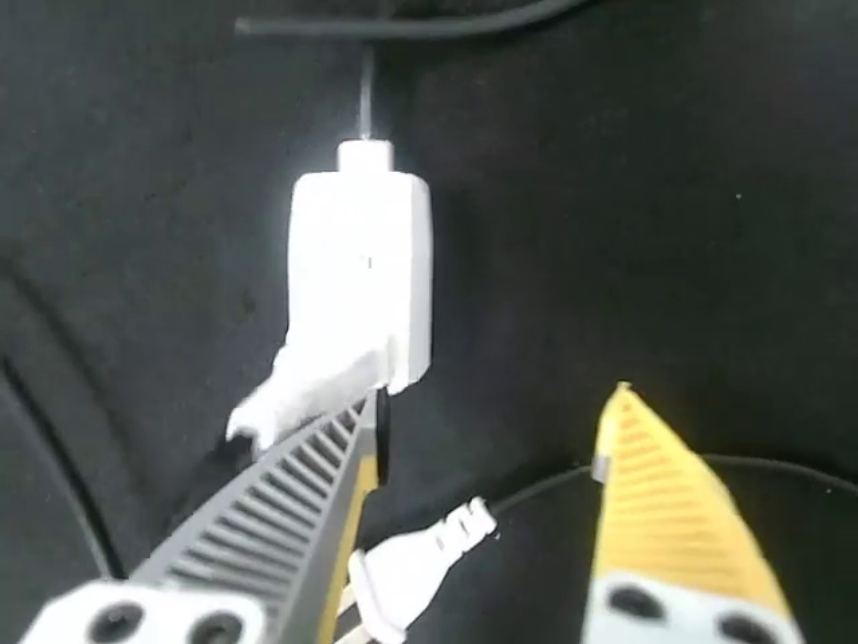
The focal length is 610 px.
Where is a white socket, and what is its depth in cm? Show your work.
Location: (363, 282)
Edges: (359, 354), (362, 141)
Size in pixels = √((362 − 359)² + (354 − 141)²) = 213 px
Actual size ≈ 4.8 cm
Distance from the camera = focal length × actual size ÷ size in pixels = 610 × 4.8 ÷ 213 = 13.7 cm
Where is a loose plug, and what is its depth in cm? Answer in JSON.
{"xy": [417, 570], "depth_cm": 15.5}
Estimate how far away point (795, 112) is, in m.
0.148
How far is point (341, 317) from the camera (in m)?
0.137
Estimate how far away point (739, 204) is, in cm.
15.0
